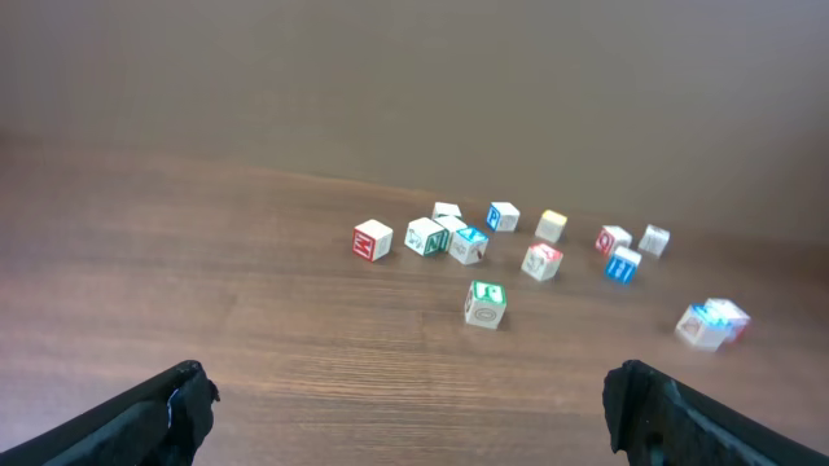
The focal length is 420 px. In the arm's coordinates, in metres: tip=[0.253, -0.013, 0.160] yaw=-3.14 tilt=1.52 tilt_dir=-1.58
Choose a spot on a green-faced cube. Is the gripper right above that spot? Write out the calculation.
Green-faced cube: pixel (428, 234)
Spot straight below the gripper: below the picture
Gap right in the picture ≈ 0.044 m
Gap up in the picture ≈ 0.337 m
Picture right, in the arm's axes = (cos(yaw), sin(yaw)) = (cos(-3.14), sin(-3.14)) = (-1.000, -0.002)
Picture up, in the arm's axes = (-sin(yaw), cos(yaw)) = (0.002, -1.000)
Move = gap right × picture right + gap up × picture up = 0.044 × (-1.000, -0.002) + 0.337 × (0.002, -1.000) = (-0.043, -0.337) m
Target = tip + move = (0.253, -0.013) + (-0.043, -0.337) = (0.210, -0.350) m
Distance to move = √((-0.043)² + (-0.337)²) = 0.340 m
Lined up (within 0.02 m)? 0.340 ≥ 0.02, so no
